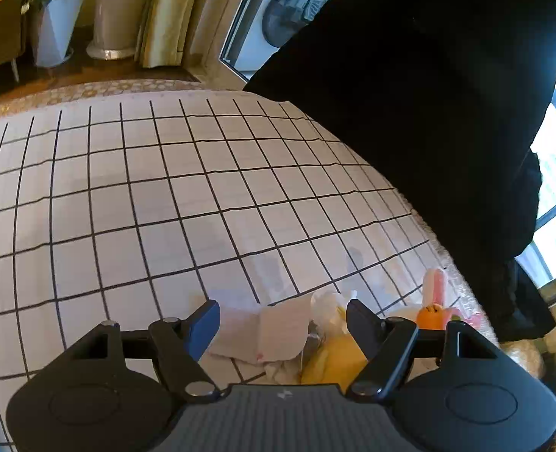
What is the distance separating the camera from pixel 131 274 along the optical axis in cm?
19.2

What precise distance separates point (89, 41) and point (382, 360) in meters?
1.82

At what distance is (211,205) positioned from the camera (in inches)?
10.12

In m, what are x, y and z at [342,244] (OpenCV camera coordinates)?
(0.069, 0.019, 0.296)

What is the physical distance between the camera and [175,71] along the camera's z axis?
47.67 inches

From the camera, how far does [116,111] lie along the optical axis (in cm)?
27.4

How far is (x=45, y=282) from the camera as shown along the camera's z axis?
0.16 meters

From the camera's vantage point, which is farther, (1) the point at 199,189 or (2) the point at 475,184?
(2) the point at 475,184

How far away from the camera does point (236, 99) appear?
1.217ft

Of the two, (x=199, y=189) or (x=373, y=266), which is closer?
(x=199, y=189)

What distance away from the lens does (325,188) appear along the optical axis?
335 millimetres

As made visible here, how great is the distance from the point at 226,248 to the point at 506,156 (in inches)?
18.31

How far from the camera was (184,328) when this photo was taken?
100 millimetres

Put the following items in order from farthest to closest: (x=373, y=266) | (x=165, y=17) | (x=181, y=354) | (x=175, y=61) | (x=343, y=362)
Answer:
(x=175, y=61) > (x=165, y=17) > (x=373, y=266) > (x=343, y=362) > (x=181, y=354)

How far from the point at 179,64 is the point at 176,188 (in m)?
1.31

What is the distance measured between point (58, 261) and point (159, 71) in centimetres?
134.5

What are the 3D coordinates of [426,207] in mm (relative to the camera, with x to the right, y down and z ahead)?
(230, -31, 397)

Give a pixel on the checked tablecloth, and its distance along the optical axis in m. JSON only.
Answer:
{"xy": [173, 197], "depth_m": 0.246}
